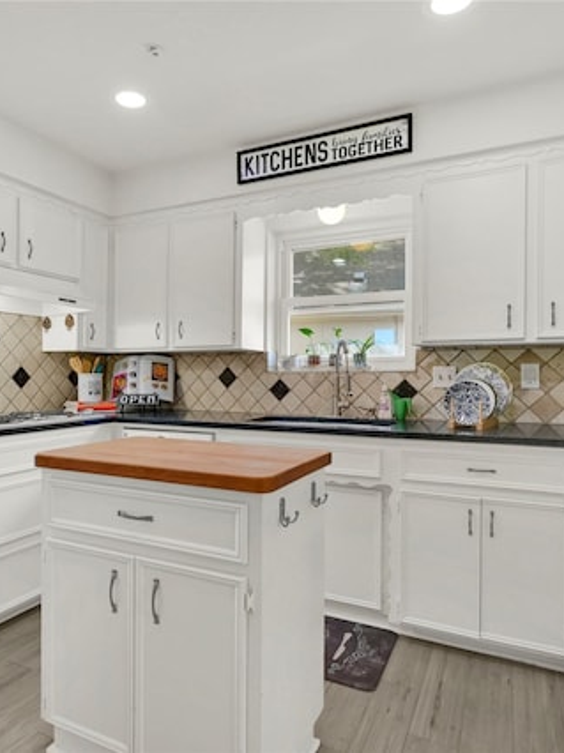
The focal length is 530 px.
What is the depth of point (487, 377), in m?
2.63
